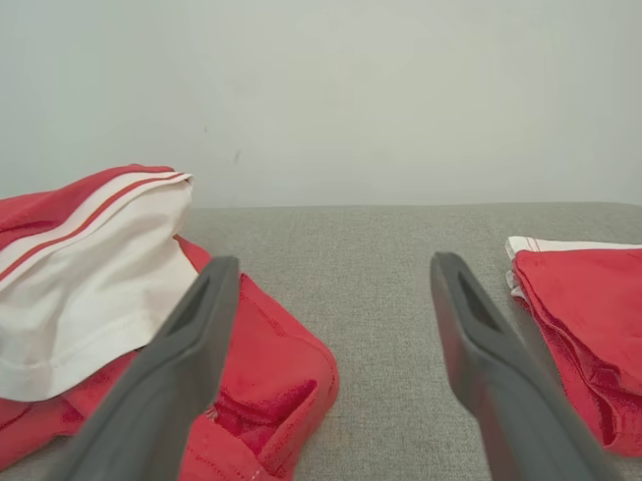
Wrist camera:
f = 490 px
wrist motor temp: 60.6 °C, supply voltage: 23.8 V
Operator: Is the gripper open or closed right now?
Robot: The gripper is open, with a wide gap between its two fingers.
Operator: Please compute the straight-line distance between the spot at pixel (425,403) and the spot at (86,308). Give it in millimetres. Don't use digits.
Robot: one hundred seventy-four millimetres
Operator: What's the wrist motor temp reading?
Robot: The wrist motor temperature reads 60.6 °C.
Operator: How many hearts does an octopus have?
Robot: An octopus has three hearts.
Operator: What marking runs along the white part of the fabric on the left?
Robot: A thin red stripe
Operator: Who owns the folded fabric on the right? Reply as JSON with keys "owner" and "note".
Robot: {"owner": null, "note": "can't tell from the photo"}
